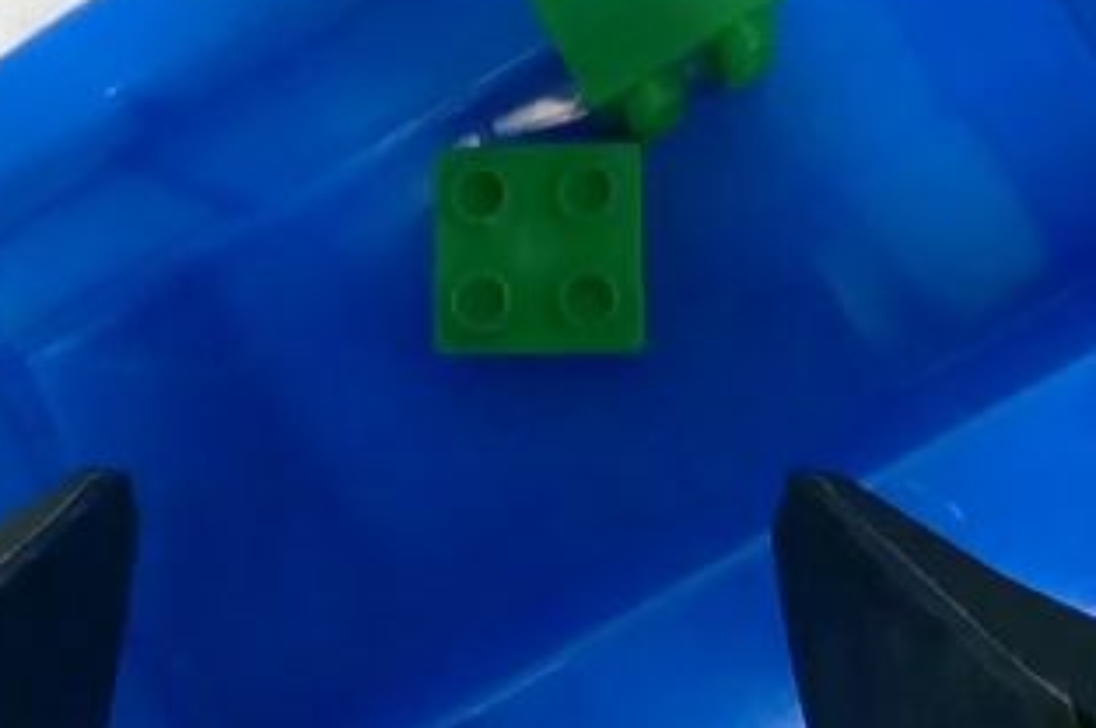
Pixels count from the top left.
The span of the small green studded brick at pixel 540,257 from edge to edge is 3 centimetres.
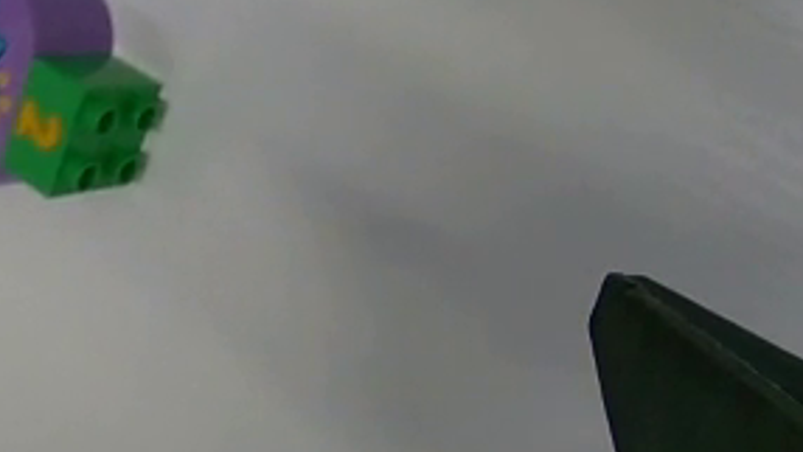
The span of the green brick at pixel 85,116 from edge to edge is 3 centimetres.
